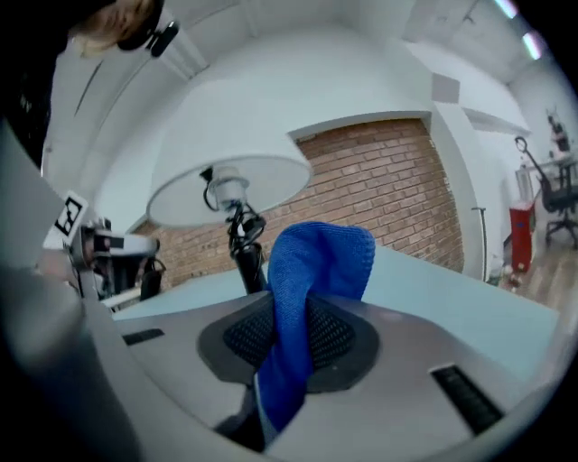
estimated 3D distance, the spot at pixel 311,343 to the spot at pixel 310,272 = 2.4 in
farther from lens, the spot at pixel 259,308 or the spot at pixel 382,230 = The spot at pixel 382,230
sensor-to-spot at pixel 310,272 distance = 3.9 in
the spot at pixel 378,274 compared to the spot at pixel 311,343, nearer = The spot at pixel 311,343
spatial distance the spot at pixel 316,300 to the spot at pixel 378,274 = 9.9 in
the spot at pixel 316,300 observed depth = 3.5 in
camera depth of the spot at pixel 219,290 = 20.3 in
